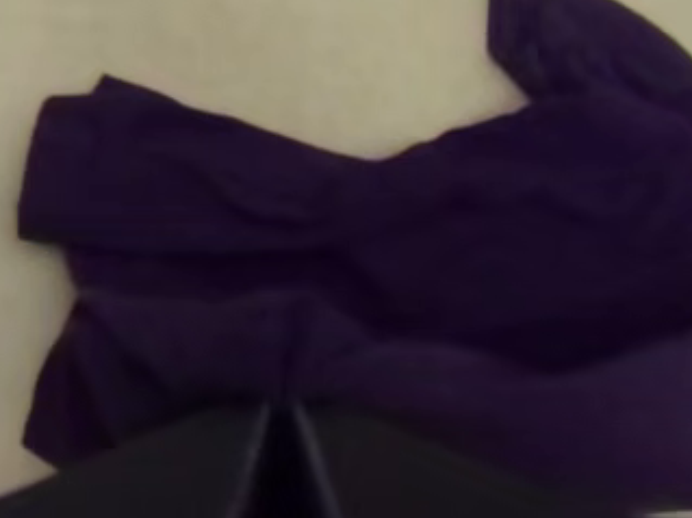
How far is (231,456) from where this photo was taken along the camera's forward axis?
74mm

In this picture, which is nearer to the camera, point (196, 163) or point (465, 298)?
point (196, 163)

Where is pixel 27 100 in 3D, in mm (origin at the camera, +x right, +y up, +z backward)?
(-131, 65, -285)

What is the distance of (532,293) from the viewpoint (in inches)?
13.42

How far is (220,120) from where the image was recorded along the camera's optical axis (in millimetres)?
299

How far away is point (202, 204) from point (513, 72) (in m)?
0.205

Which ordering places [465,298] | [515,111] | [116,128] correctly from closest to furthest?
[116,128] < [465,298] < [515,111]

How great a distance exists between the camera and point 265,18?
34.7 centimetres

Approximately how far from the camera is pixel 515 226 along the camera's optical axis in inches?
13.75

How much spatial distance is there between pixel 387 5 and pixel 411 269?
0.152 meters

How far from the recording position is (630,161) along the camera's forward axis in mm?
373

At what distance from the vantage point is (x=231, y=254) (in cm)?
29.2

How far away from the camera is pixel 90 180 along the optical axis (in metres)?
0.271

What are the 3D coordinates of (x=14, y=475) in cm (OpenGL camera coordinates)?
(-11.8, -8.0, -24.3)

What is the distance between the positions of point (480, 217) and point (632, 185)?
0.096m

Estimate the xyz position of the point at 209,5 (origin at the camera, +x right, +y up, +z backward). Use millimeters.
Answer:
(-64, 120, -336)

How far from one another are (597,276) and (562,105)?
0.089 metres

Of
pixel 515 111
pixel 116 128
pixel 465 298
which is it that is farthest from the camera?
pixel 515 111

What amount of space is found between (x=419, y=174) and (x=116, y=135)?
0.135 m

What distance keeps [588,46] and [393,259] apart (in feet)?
0.648

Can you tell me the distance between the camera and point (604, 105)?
370 millimetres

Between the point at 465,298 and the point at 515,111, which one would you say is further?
the point at 515,111
